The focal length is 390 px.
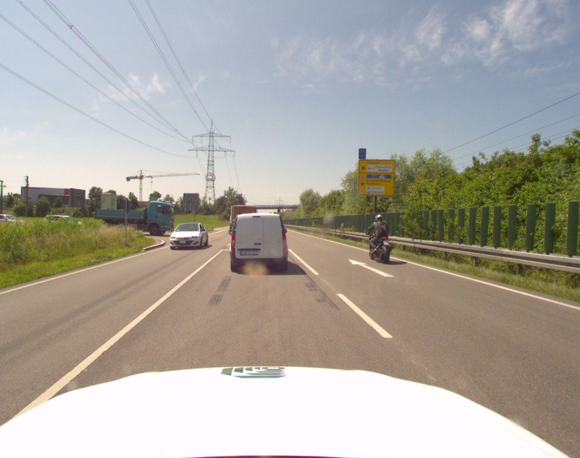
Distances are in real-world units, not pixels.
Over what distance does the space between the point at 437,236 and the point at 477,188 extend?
3810mm

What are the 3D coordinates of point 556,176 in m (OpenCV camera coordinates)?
(8.62, -1.73, 13.87)

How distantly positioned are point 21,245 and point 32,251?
1.36 feet

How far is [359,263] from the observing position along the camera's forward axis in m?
14.2

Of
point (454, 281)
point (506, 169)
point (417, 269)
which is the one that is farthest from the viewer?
point (506, 169)

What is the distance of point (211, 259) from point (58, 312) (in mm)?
9038

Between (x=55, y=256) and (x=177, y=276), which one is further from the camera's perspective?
(x=55, y=256)

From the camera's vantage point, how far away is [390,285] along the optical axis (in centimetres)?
945

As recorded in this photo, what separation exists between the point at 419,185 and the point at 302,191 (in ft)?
162

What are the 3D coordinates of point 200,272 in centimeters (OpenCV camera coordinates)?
(-271, 128, 1142)

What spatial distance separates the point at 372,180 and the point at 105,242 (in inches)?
709

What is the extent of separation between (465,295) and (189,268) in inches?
320

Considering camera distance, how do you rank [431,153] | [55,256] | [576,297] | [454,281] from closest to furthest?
[576,297] → [454,281] → [55,256] → [431,153]

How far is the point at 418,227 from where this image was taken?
16638 mm

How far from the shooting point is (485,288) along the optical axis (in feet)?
29.9

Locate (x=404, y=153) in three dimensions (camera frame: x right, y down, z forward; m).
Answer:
(8.20, -5.52, 29.73)

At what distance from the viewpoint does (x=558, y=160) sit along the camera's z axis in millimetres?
14554

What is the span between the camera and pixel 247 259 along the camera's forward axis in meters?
11.3

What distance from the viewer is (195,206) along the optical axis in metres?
56.1

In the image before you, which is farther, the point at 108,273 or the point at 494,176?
the point at 494,176

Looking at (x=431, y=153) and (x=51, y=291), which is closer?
(x=51, y=291)

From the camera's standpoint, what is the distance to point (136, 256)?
56.1 feet

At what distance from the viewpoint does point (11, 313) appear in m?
6.17
